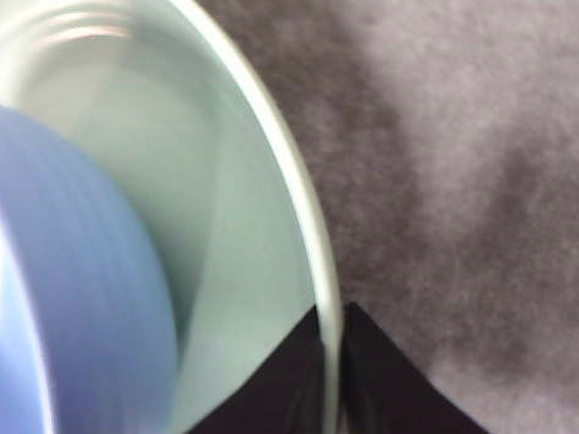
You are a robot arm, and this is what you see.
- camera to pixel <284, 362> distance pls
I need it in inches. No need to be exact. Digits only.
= 4
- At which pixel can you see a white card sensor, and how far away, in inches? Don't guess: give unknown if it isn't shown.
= unknown
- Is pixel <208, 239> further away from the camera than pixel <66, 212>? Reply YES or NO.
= YES.
